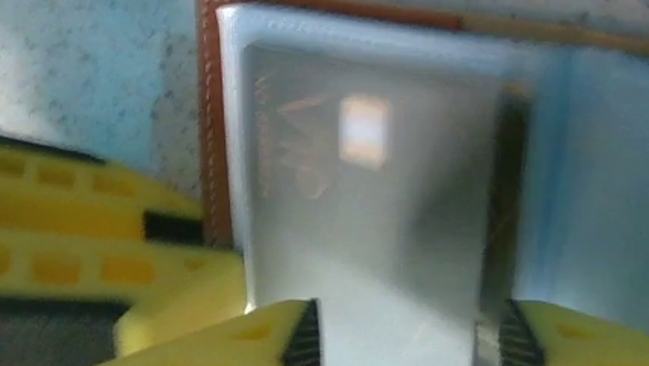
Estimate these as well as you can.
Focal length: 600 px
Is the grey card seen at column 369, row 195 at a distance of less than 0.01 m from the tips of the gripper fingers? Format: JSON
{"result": false}
